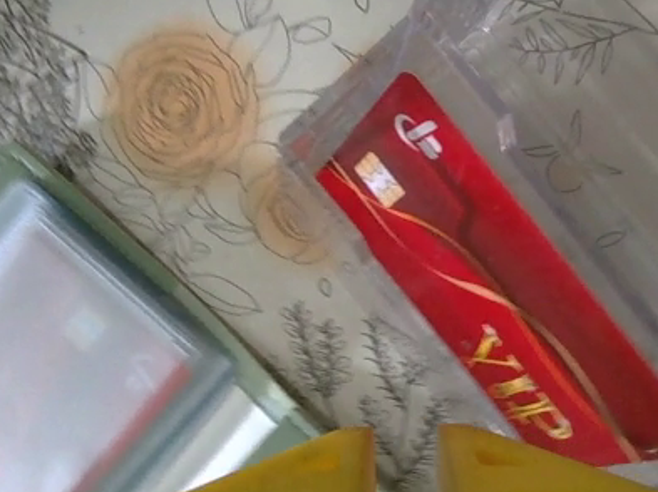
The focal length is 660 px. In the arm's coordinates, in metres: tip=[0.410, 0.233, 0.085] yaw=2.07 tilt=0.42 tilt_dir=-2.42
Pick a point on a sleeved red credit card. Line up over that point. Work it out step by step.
Sleeved red credit card: at (439, 221)
Where the gripper would land: (431, 342)
Gap right in the picture ≈ 0.004 m
Gap up in the picture ≈ 0.032 m
Picture right, in the arm's axes = (cos(yaw), sin(yaw)) = (cos(2.07), sin(2.07)) = (-0.479, 0.878)
Picture up, in the arm's axes = (-sin(yaw), cos(yaw)) = (-0.878, -0.479)
Move = gap right * picture right + gap up * picture up = 0.004 * (-0.479, 0.878) + 0.032 * (-0.878, -0.479) = (-0.030, -0.012) m
Goal = tip + move = (0.410, 0.233) + (-0.030, -0.012) = (0.380, 0.221) m
Distance to move = sqrt((-0.030)^2 + (-0.012)^2) = 0.032 m
Lined up before moving (within 0.02 m)? 0.032 >= 0.02, so no
